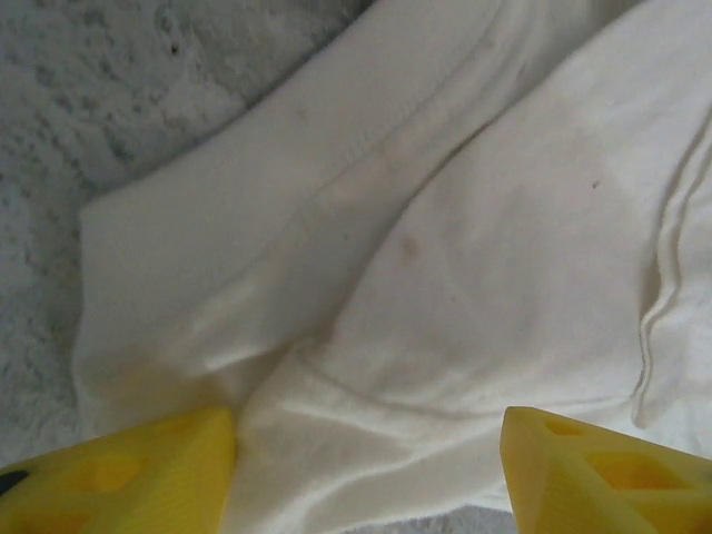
What side-to-side motion aligns the claw with the cloth at [372, 272] (cm)?
=> 0.1 centimetres to the right
How far does the camera sit from the cloth at [372, 272] (cm)?
=> roughly 10.9 centimetres
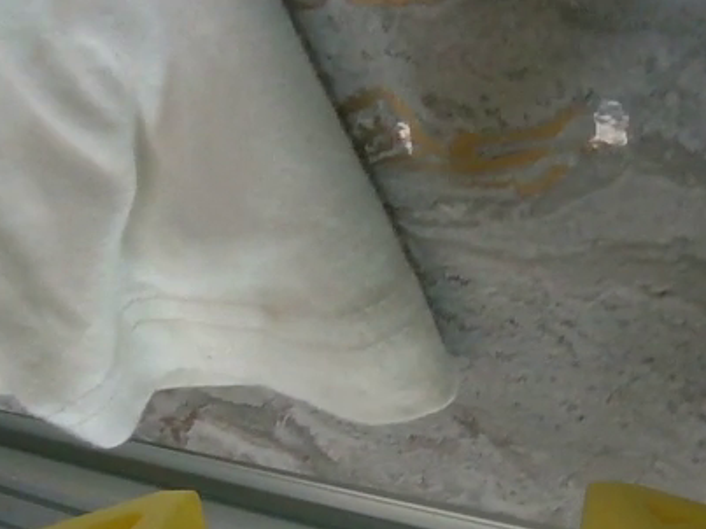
What side-to-side motion aligns the claw with the white cloth at [100, 198] (cm)?
=> 5.3 centimetres to the left
How far does the camera sit from the white cloth at [100, 198] (cm)?
=> roughly 12.5 centimetres
